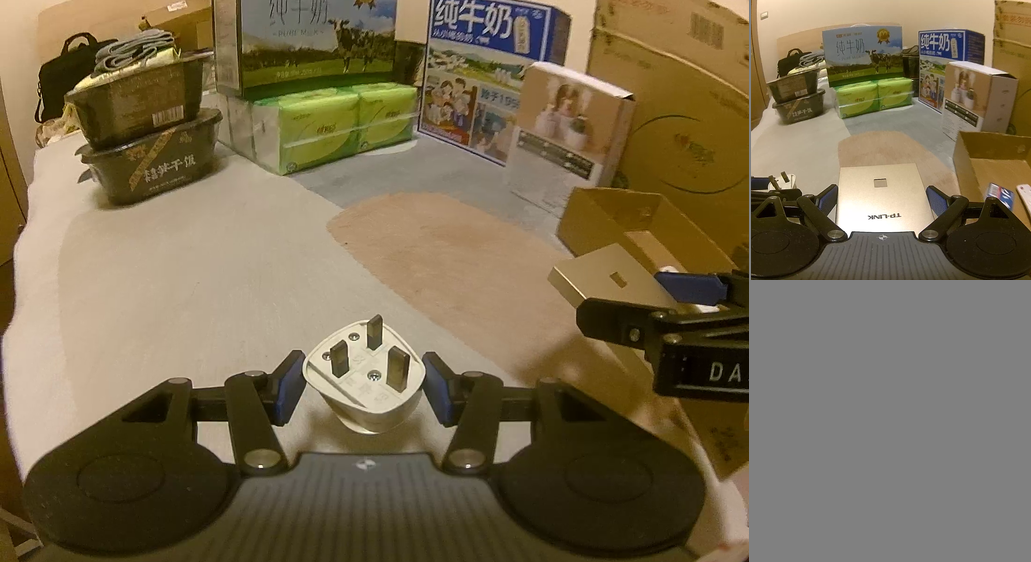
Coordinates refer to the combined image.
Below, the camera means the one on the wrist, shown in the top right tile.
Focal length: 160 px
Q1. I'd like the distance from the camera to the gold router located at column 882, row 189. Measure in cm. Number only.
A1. 12.8

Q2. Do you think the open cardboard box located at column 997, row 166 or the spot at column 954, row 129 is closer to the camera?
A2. open cardboard box located at column 997, row 166

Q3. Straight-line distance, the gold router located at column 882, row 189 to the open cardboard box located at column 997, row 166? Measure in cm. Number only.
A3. 28.0

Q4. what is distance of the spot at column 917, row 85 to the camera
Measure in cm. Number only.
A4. 60.0

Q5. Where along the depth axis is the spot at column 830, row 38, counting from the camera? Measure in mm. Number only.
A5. 401

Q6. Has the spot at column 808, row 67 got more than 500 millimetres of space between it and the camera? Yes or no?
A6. yes

